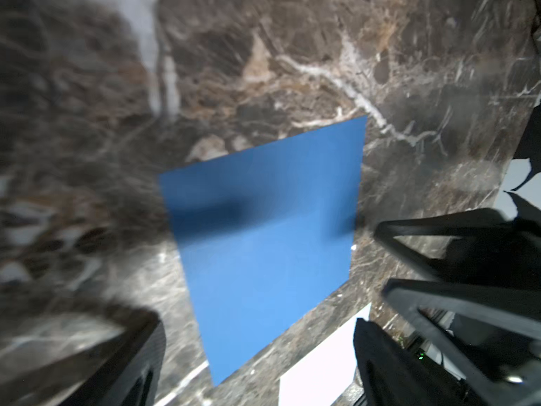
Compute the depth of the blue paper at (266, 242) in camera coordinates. Close to 12.0 centimetres.
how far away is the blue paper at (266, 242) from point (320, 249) My estimate is 4.9 centimetres.
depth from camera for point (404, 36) Its depth is about 13.7 centimetres.
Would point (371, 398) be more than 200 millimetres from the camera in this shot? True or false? False
